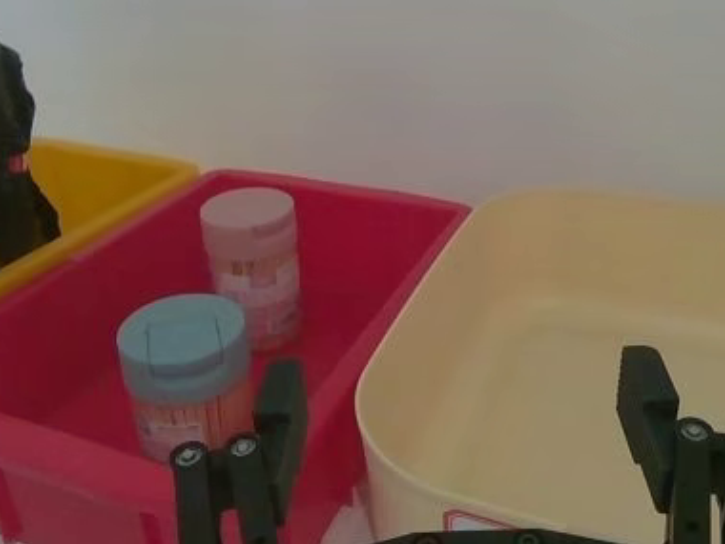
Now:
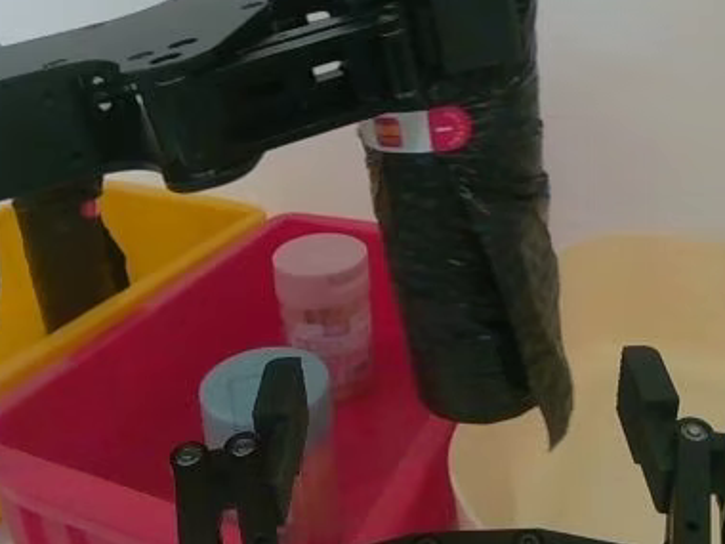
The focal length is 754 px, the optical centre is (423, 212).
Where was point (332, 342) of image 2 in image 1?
[259, 294]
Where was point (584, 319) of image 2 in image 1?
[507, 272]
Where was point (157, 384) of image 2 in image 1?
[84, 334]
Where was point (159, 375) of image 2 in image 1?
[85, 325]
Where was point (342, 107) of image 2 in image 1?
moved
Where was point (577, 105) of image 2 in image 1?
[503, 64]
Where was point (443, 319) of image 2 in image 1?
moved
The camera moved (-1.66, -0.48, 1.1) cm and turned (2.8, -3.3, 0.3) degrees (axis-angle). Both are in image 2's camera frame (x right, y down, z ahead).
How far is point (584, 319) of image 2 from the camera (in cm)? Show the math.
Same point in image 1: (507, 272)
Lens distortion: small
Without the rotation = (507, 272) rotated by (-2.8, 3.3, -0.3) degrees = (552, 309)
Disparity in x = 552 − 584 = -32 px
Pixels from centre = 552 − 423 = 129 px
Depth = (focal length × move right − pixels from centre × move ahead) / disparity = (754 × (-1.66) − 129 × 1.1) / (-32) = (-1251.64 − 141.9) / (-32) = -1393.54 / (-32) = 43.5 cm
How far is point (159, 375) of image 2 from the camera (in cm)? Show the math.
Same point in image 1: (85, 325)
Lens distortion: small
Without the rotation = (85, 325) rotated by (-2.8, 3.3, -0.3) degrees = (134, 361)
Disparity in x = 134 − 159 = -25 px
Pixels from centre = 134 − 423 = -289 px
Depth = (focal length × move right − pixels from centre × move ahead) / disparity = (754 × (-1.66) − (-289) × 1.1) / (-25) = (-1251.64 − (-317.9)) / (-25) = -933.74 / (-25) = 37.3 cm
